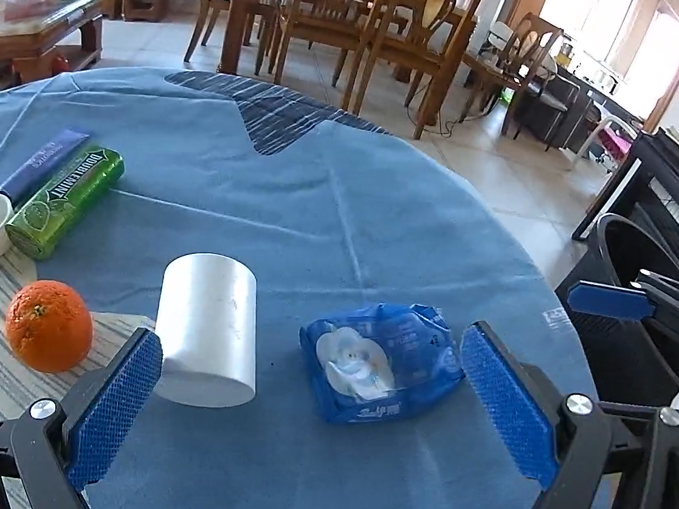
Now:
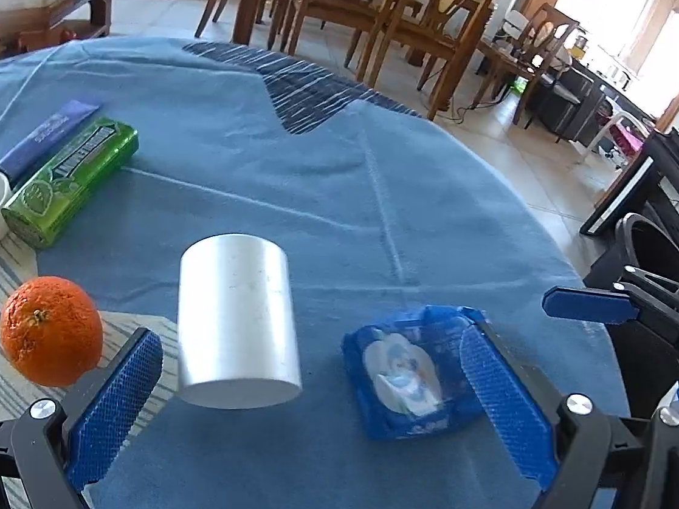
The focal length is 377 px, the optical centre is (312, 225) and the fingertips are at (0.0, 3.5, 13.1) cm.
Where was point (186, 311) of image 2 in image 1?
[164, 316]
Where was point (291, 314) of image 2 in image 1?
[254, 324]
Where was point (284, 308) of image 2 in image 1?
[248, 319]
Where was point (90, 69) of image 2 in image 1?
[80, 100]
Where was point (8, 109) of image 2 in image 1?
[7, 137]
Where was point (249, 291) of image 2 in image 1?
[220, 304]
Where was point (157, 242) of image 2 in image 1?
[140, 253]
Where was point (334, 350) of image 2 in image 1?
[293, 344]
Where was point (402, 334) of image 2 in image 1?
[354, 328]
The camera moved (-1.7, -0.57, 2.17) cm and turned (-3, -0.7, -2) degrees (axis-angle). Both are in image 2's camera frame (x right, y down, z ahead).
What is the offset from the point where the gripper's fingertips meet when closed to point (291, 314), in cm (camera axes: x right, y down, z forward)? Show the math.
Same point in image 1: (254, 324)
Lens distortion: too large to triangulate
Depth by eye ≈ 12.1 cm
Right of the camera = (x - centre x) * depth / focal length = (291 - 312) * 12.1 / 377 = -0.7 cm
Down from the camera = (y - centre y) * depth / focal length = (314 - 225) * 12.1 / 377 = 2.9 cm
From the fingertips = (right, down, depth) - fingertips = (-0.7, 2.9, 12.1) - (0.0, 3.5, 13.1) = (-0.7, -0.6, -1.0) cm
Is that point where the fingertips would close? yes
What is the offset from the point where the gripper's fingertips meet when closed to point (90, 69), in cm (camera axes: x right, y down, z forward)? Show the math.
Same point in image 1: (80, 100)
Lens distortion: too large to triangulate
Depth by eye ≈ 23.0 cm
Right of the camera ≈ -16.8 cm
Down from the camera ≈ -11.8 cm
From the fingertips = (right, down, depth) - fingertips = (-16.8, -11.8, 23.0) - (0.0, 3.5, 13.1) = (-16.8, -15.3, 9.9) cm
Is that point where the fingertips would close? no
